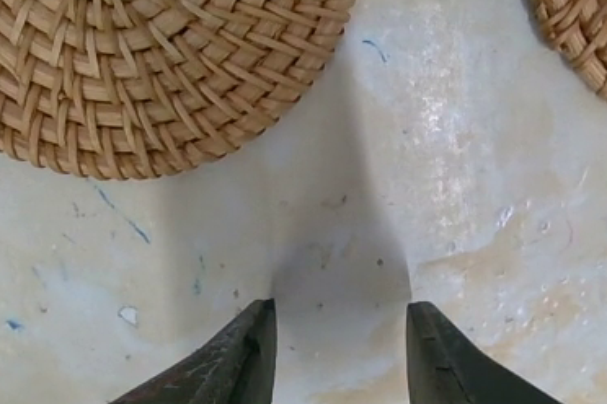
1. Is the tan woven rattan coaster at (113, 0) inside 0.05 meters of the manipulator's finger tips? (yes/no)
No.
